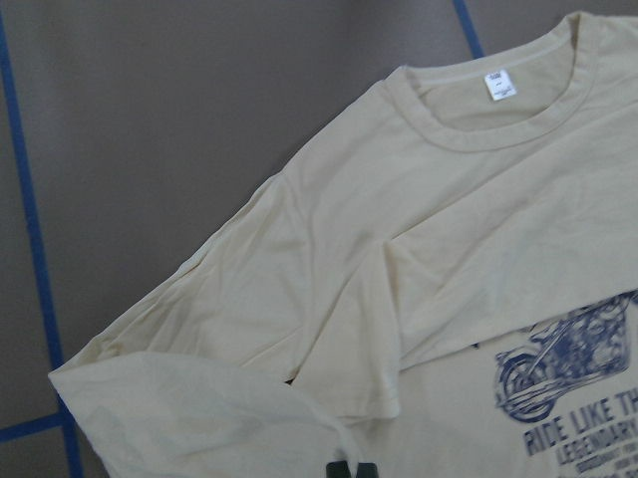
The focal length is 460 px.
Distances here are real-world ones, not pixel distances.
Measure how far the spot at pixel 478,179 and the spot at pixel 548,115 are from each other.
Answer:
3.3 inches
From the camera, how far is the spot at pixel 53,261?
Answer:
14.7 inches
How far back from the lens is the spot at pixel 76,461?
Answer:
13.7 inches
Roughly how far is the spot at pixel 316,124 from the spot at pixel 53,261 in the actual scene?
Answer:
9.5 inches
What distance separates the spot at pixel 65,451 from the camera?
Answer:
13.8 inches
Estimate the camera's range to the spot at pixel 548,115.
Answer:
15.6 inches
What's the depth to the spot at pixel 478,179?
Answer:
15.2 inches
